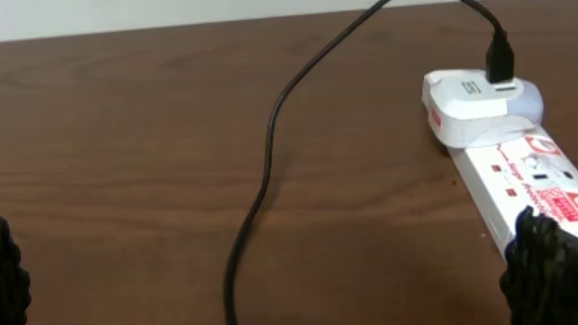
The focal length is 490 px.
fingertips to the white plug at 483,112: 268 millimeters.
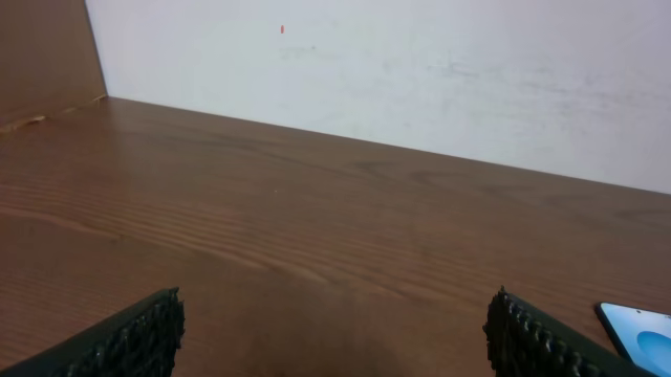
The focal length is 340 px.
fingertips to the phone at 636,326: 359 millimeters.
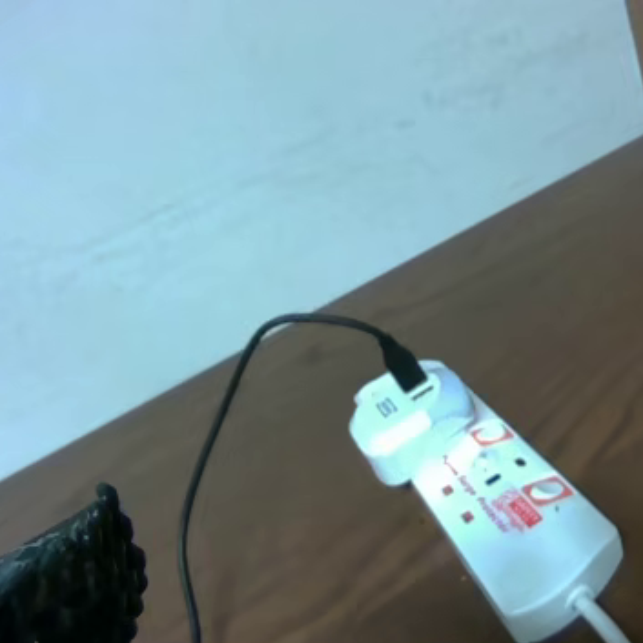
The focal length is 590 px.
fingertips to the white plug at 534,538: 194 millimeters.
